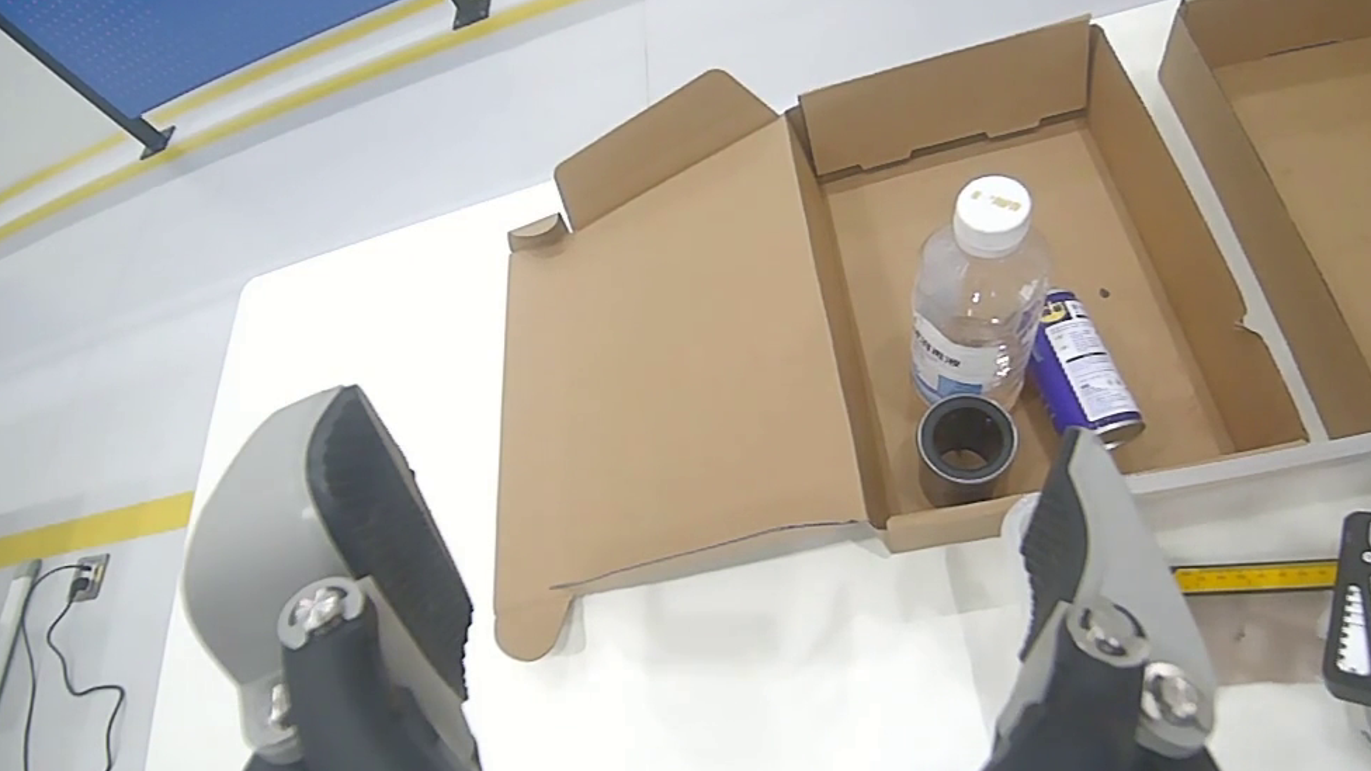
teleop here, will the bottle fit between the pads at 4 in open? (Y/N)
Y
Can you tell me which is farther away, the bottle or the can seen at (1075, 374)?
can
